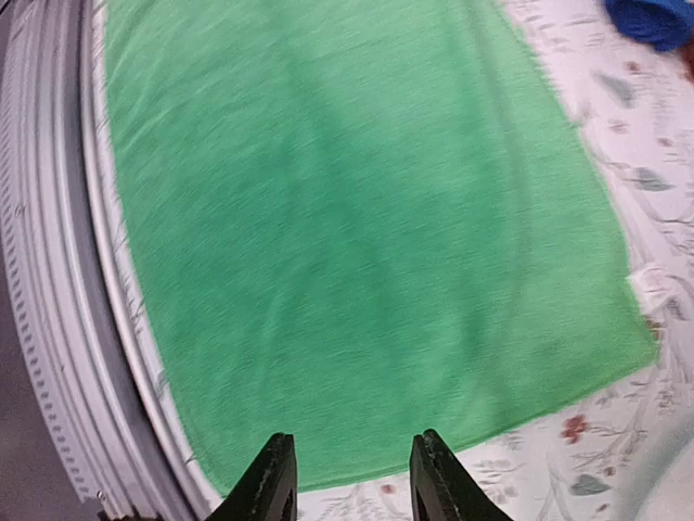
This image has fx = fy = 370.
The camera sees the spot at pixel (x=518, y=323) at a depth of 182 millimeters.
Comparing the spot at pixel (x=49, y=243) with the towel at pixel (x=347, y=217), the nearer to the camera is the towel at pixel (x=347, y=217).
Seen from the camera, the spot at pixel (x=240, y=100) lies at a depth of 213 millimeters.
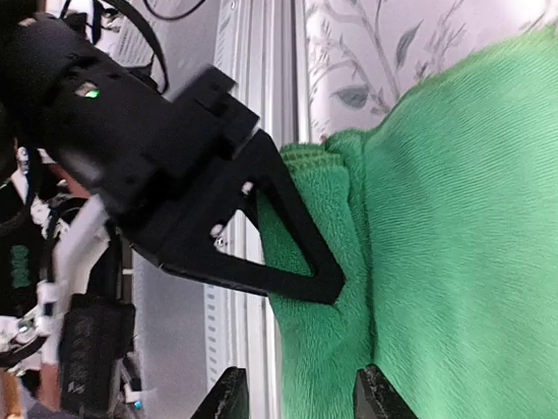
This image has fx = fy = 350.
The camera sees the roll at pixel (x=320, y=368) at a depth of 136 millimeters.
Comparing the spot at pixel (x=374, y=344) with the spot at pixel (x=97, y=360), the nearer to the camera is the spot at pixel (x=97, y=360).
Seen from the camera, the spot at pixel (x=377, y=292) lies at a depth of 160 millimeters.
